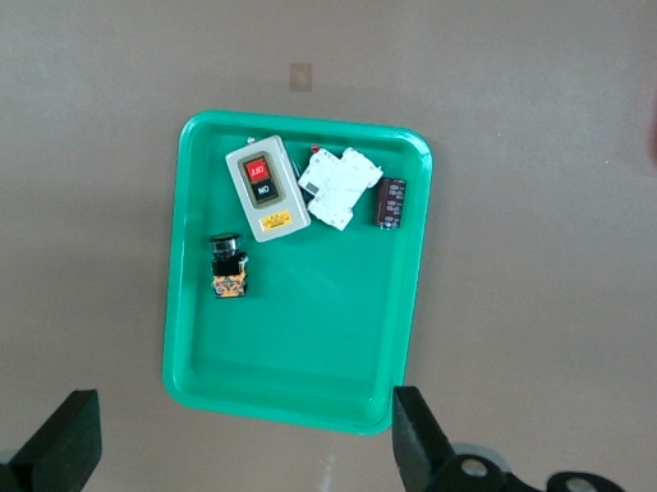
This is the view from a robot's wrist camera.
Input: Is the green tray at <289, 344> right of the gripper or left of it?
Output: right
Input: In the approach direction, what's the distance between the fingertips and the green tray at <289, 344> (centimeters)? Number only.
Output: 38.7
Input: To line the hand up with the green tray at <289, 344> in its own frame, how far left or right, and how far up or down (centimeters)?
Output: right: 2.0, then down: 12.4
